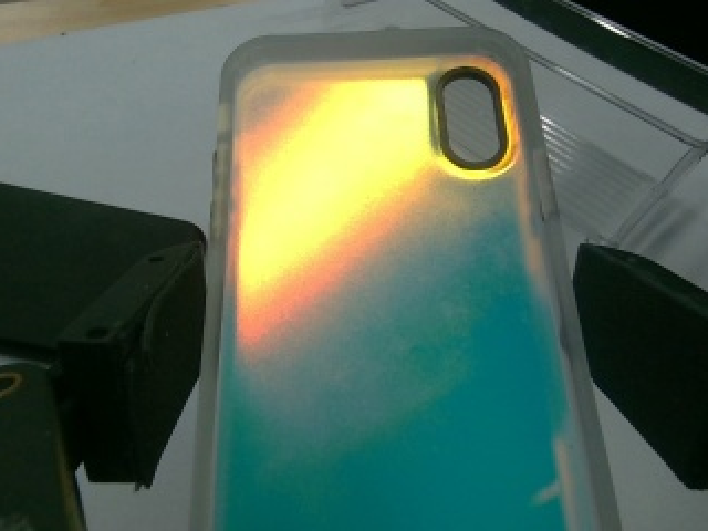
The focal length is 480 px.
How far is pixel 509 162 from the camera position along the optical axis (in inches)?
3.74

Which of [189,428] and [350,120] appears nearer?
[350,120]

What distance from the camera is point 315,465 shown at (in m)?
0.077

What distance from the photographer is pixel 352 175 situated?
0.096m

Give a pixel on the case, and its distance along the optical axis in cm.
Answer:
(368, 275), 8.9 cm

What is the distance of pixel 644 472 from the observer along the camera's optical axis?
194 mm

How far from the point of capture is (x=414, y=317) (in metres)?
0.086

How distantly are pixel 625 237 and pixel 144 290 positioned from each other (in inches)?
11.28

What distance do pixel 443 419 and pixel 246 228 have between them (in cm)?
5.0

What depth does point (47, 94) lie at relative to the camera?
27.4 cm

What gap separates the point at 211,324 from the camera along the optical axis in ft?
0.277

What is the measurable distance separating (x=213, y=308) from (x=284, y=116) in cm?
4.4

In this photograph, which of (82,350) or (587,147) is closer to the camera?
(82,350)

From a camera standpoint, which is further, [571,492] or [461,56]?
[461,56]

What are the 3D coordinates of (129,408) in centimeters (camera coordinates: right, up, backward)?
(-3.2, -2.0, -6.6)

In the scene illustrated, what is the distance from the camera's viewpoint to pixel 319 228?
0.304 feet

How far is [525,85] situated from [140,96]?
26.1 cm

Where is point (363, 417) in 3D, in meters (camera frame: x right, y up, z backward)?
(0.002, -0.025, -0.080)
